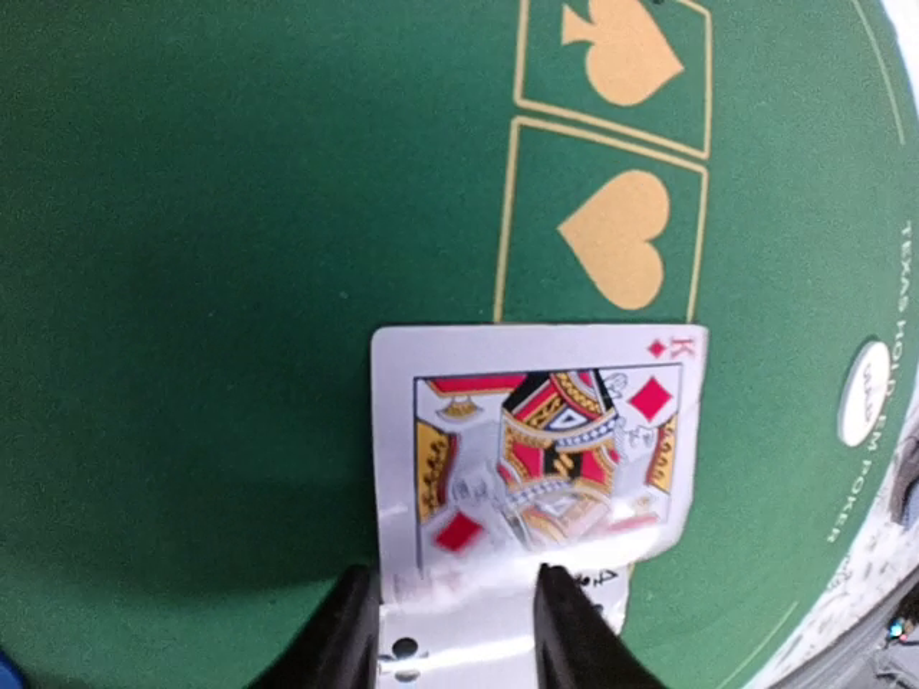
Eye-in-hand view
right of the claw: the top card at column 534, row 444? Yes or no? yes
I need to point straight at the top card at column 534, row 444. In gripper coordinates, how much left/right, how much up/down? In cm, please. right 1.7 centimetres, then up 2.1 centimetres
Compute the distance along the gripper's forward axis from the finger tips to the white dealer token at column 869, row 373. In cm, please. 7.3 centimetres
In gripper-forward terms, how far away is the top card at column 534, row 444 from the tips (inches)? 0.9 inches
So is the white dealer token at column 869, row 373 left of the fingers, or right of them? right
